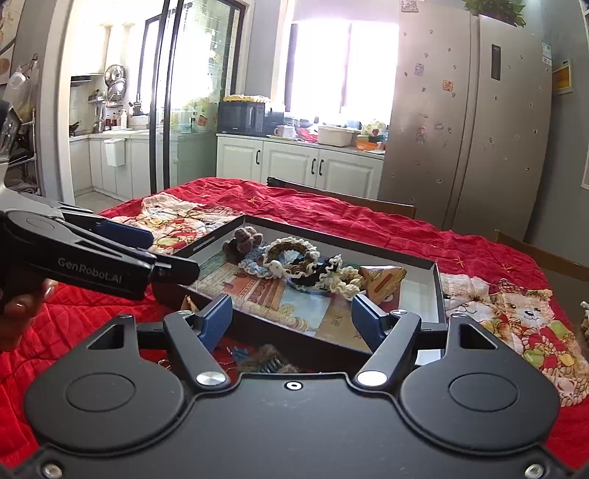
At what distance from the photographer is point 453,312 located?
12.45 inches

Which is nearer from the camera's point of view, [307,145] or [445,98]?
[445,98]

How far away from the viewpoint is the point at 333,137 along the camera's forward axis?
1882mm

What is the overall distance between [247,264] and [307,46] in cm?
239.8

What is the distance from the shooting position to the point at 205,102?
6.719 feet

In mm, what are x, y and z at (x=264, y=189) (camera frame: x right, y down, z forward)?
(-74, -108, 708)

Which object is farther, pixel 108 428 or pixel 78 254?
pixel 78 254

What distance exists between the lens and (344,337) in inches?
10.48

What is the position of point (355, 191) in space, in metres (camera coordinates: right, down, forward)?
(0.433, -0.277, 1.833)

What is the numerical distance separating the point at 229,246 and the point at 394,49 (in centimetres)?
221.6

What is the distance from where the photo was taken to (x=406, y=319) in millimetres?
86

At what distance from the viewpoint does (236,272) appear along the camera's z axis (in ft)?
1.179

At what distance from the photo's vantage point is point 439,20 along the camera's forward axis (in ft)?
3.099

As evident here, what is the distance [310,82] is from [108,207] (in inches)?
97.00

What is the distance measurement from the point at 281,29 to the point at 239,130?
3.476 feet

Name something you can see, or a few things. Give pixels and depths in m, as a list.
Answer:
- brown crocheted scrunchie (247, 240): 0.361 m
- shallow black box (436, 291): 0.312 m
- tan triangular pouch (381, 282): 0.312 m
- fridge (471, 129): 1.098 m

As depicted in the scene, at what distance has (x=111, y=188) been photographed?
9.097 ft

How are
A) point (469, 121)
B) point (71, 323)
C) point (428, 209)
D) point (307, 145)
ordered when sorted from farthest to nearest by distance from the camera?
point (307, 145) > point (428, 209) > point (469, 121) > point (71, 323)
